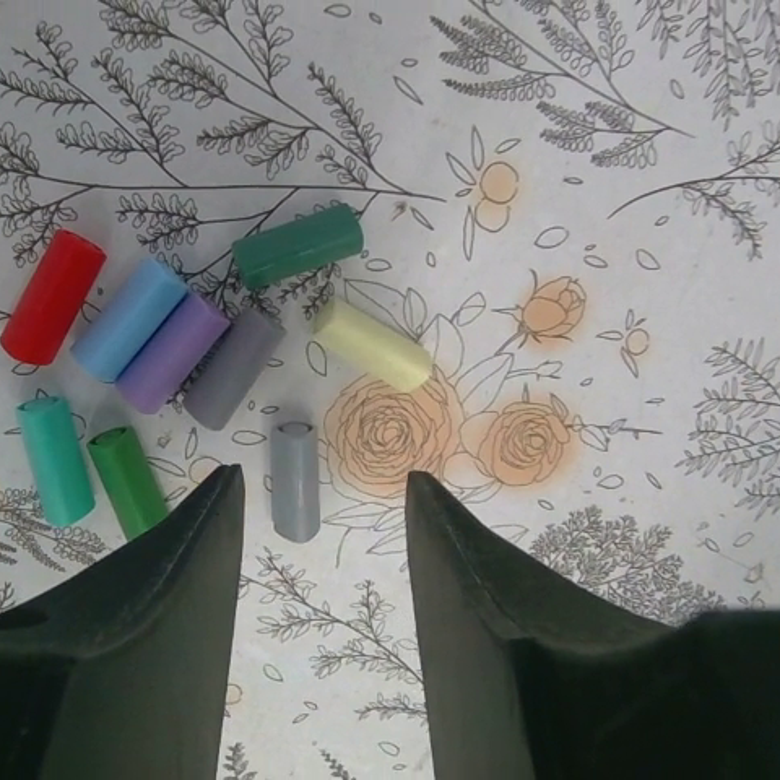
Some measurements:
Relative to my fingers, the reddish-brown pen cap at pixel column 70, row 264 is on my left.
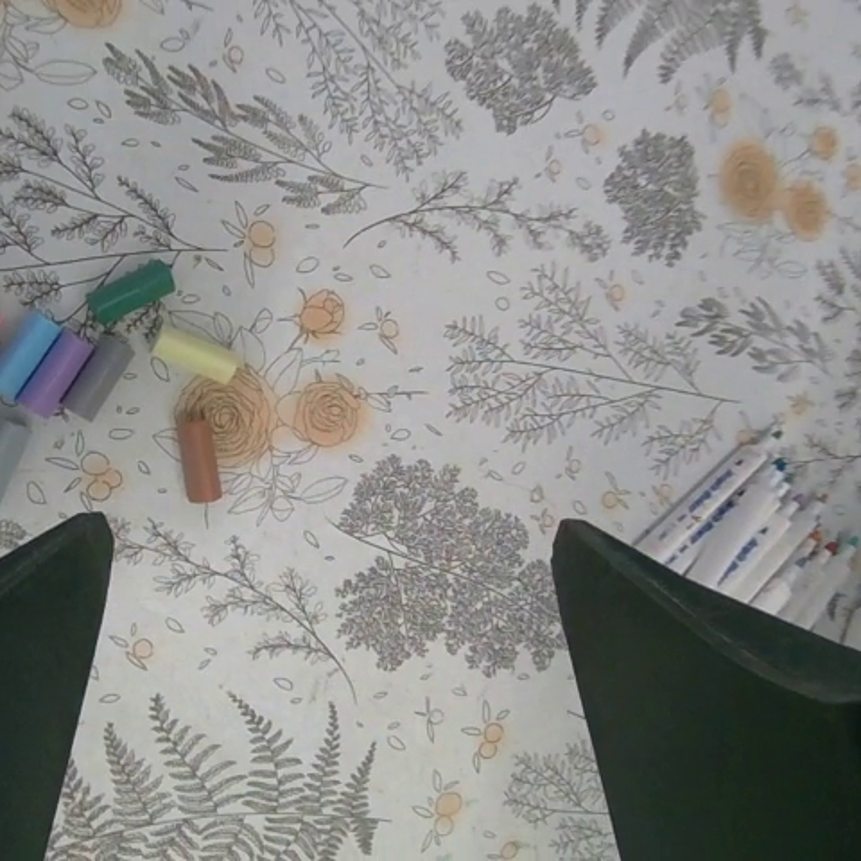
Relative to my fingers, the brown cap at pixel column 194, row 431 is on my left.
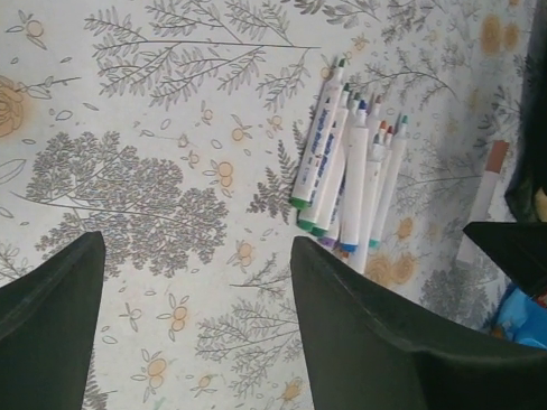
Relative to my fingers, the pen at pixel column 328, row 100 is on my right.
